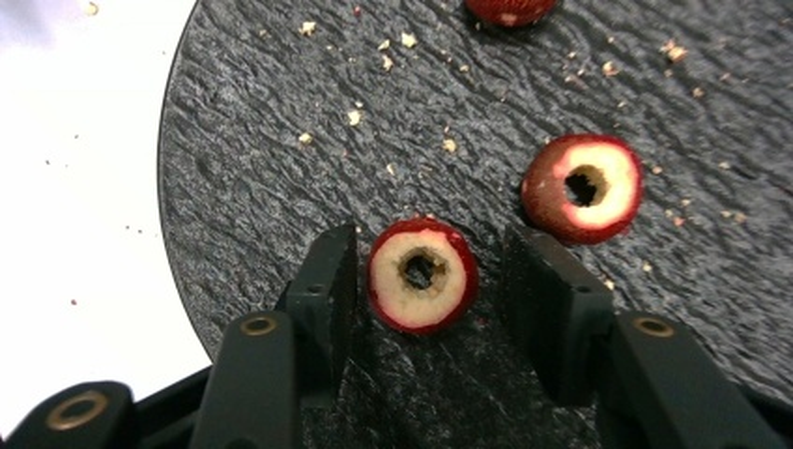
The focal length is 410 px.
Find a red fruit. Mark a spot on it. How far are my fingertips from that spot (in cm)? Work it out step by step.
Where the fingertips would meet: pixel (427, 247), depth ≈ 11.2 cm
Red fruit: pixel (421, 264), depth ≈ 11.2 cm
Forward = object depth − fingertip depth = 11.2 − 11.2 = 0.0 cm
Right of the fingertips ≈ -0.2 cm
Down from the fingertips ≈ 0.5 cm
Distance = √(forward² + right² + down²) = √(0.0² + (-0.2)² + 0.5²) = 0.5 cm
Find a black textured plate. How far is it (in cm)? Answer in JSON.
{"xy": [496, 88], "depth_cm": 12.3}
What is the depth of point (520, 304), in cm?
8.8
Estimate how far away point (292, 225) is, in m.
0.126
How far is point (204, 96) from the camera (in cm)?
12.6
